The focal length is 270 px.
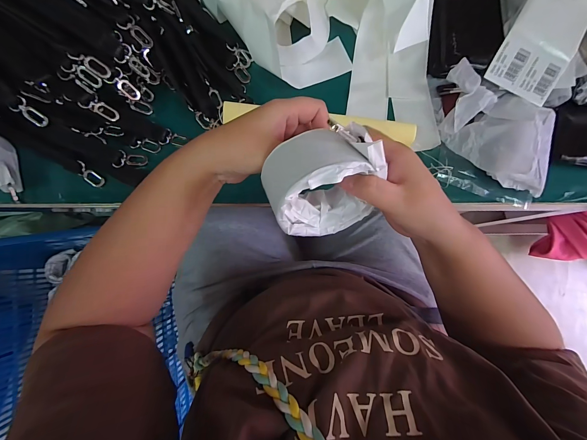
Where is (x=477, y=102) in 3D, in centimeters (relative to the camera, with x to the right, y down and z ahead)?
(25.4, -16.2, 37.1)

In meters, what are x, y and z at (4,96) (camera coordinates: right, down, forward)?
(-0.376, -0.160, 0.349)

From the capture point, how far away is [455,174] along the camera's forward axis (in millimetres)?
396

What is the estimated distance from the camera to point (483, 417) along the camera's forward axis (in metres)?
0.188

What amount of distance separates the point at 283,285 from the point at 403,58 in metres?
0.390

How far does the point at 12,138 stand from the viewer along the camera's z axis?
404mm

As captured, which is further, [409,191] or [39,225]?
[39,225]

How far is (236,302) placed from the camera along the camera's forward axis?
418 millimetres

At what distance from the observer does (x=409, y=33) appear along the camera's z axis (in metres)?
0.380

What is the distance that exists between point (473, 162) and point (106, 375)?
19.79 inches

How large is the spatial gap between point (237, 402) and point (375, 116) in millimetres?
405

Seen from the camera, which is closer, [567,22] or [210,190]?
[210,190]

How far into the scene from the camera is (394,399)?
20.5cm

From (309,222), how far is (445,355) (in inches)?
6.74

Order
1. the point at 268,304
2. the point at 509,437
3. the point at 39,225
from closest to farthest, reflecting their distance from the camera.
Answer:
the point at 509,437, the point at 268,304, the point at 39,225

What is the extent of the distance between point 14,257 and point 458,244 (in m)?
1.110

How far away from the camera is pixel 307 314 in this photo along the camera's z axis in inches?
11.82

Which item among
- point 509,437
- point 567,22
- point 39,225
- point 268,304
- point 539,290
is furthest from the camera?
point 539,290

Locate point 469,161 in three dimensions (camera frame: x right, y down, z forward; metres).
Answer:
(0.255, -0.085, 0.388)

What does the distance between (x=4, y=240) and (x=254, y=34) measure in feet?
2.954

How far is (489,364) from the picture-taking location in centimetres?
22.7

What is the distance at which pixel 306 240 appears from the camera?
0.529m

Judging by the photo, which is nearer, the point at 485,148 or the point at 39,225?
the point at 485,148
